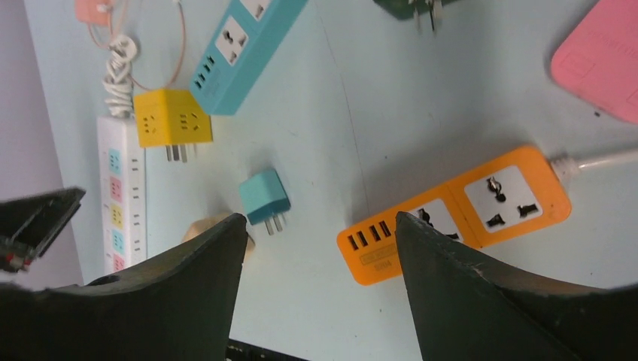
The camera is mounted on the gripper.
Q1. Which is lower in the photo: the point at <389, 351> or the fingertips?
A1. the point at <389, 351>

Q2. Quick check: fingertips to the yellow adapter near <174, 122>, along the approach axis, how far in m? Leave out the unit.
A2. 0.181

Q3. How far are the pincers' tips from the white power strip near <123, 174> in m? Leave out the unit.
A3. 0.412

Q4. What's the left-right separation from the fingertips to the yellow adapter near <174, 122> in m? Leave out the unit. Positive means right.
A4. -0.154

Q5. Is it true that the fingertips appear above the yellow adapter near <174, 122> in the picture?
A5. no

